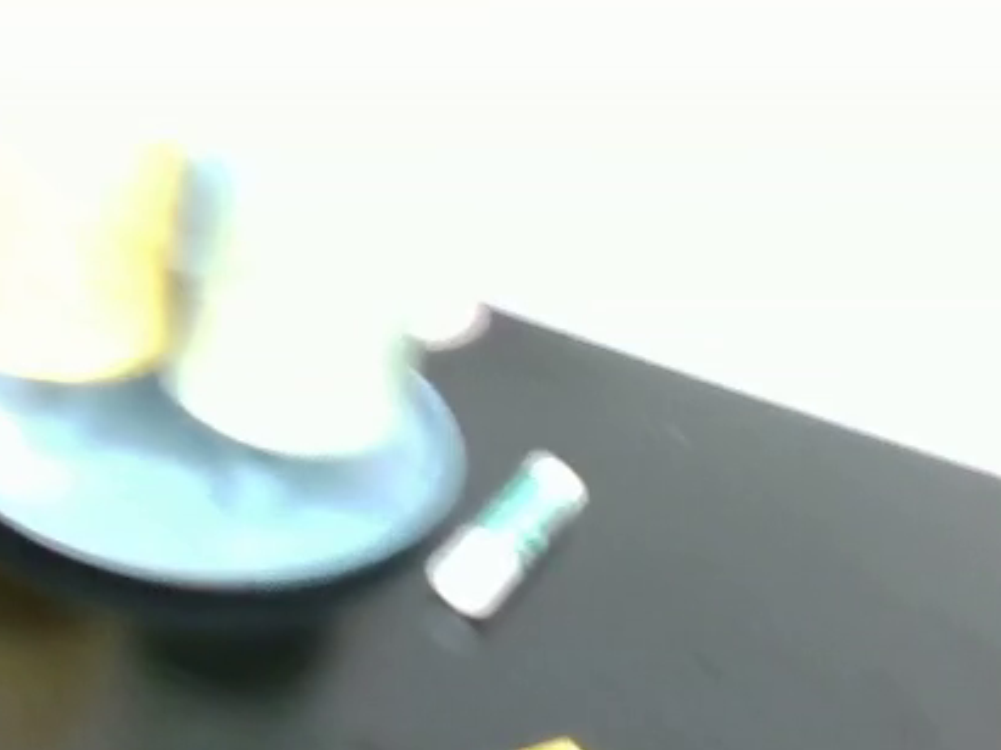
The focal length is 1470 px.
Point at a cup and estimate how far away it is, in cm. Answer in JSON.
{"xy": [47, 227], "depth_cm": 44.8}
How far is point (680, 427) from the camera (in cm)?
69.0
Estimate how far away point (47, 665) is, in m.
0.45
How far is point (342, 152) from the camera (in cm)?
46.1
